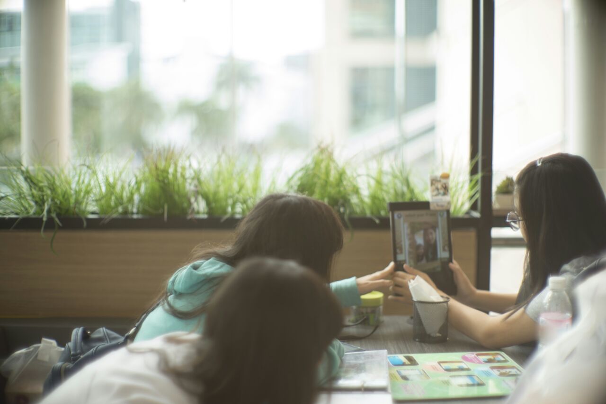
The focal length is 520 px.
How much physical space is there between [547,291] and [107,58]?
7010mm

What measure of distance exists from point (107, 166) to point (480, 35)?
178cm

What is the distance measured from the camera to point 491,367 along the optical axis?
1358mm

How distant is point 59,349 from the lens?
1767 mm

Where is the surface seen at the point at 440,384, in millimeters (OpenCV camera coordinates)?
(326, 433, 1241)

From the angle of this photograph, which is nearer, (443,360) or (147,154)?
(443,360)

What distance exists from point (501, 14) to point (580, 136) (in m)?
1.19

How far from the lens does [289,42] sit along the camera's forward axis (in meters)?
7.30

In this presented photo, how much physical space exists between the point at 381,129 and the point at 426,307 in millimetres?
7278

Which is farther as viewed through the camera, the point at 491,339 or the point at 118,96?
the point at 118,96

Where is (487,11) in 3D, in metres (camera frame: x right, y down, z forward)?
(0.79, -0.82, 2.25)

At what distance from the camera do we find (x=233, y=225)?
226 cm

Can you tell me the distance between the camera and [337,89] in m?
8.49

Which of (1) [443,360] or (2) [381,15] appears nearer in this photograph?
(1) [443,360]

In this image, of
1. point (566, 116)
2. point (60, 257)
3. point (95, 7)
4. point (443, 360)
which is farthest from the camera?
point (95, 7)

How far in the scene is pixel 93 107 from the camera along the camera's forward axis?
7.37 meters

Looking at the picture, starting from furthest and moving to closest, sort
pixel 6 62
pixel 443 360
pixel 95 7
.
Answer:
pixel 95 7, pixel 6 62, pixel 443 360

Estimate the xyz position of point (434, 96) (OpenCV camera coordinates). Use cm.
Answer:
(203, -162, 807)

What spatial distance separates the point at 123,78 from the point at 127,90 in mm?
162

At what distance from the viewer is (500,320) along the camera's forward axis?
1.51m

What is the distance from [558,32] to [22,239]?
406cm

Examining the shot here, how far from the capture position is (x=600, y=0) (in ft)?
9.34

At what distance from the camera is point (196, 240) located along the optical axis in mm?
2264
